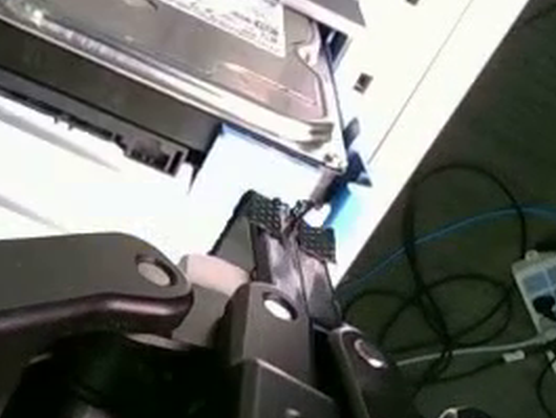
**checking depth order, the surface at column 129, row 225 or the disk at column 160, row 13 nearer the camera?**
The disk at column 160, row 13.

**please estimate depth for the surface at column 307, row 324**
12.7 cm.

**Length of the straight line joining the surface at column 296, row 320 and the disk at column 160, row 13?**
12.6 cm.

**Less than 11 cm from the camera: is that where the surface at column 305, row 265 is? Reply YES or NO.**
NO.

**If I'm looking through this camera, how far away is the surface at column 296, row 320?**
12.4 cm.

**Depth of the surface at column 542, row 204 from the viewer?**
129.6 cm.

